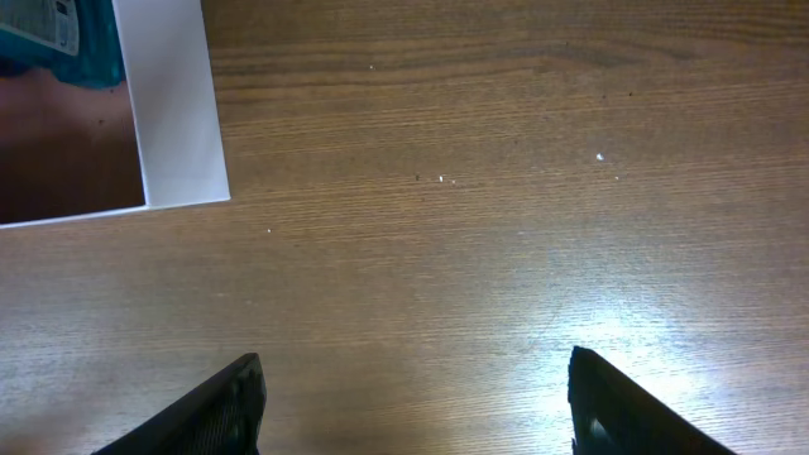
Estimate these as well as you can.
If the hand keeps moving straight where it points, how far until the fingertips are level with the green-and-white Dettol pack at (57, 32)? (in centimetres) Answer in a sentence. In the pointing direction, the distance still to close between the jaws and the green-and-white Dettol pack at (57, 32) is 17.3 centimetres.
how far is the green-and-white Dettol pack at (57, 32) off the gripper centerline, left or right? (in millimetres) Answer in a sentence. The TCP must translate sideways to align with the green-and-white Dettol pack at (57, 32), by 189 millimetres left.
